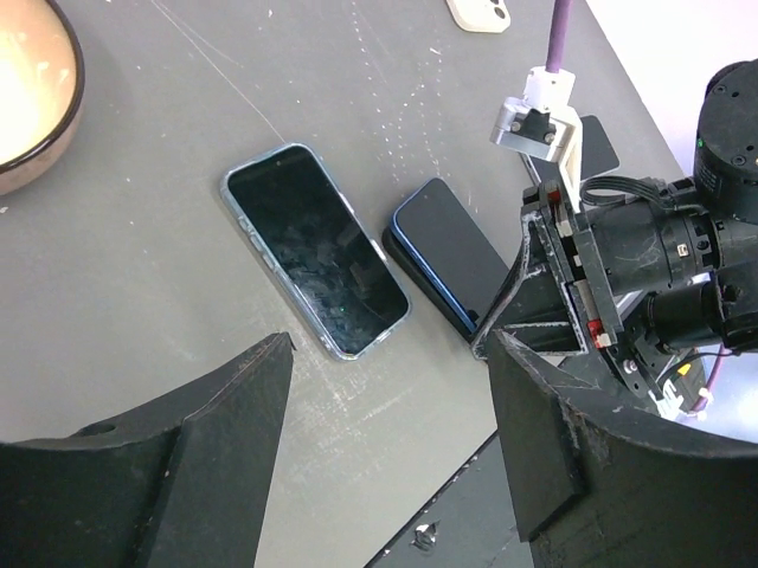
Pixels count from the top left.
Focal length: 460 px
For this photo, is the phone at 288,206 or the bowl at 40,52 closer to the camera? The bowl is closer to the camera.
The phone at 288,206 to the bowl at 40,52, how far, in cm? ~15.0 centimeters
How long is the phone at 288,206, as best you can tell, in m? I make the phone at 288,206 about 0.151 meters.
